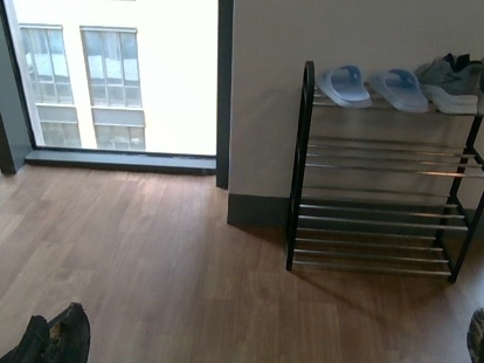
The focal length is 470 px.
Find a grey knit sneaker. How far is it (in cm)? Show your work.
Pixel: (449, 80)
Edges: (420, 81), (478, 86)
Apparent size = √((478 − 420)² + (86 − 81)²) = 58 px
Real size ≈ 12.8 cm
Depth = focal length × real size / apparent size = 470 × 12.8 / 58 = 103.7 cm
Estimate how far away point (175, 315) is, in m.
1.10
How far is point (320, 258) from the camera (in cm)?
130.7
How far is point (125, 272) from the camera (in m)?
1.25
